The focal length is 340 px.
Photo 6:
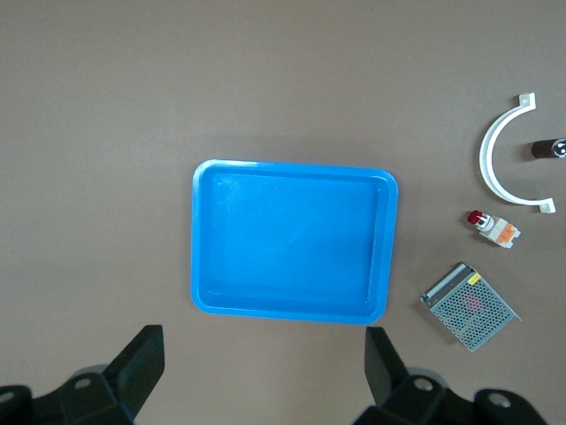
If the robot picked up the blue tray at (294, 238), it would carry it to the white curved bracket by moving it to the right in the frame.
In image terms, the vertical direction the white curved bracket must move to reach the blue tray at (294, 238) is down.
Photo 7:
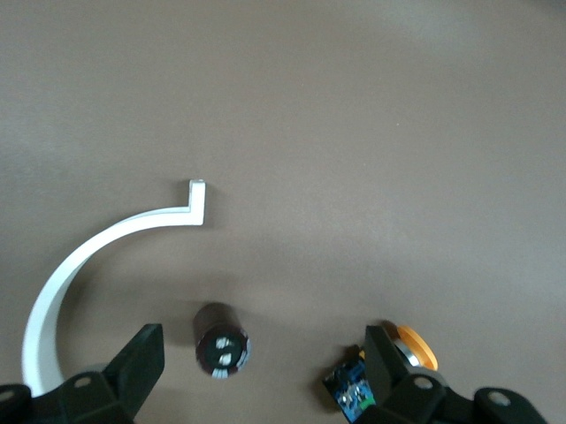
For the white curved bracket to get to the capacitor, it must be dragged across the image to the right.
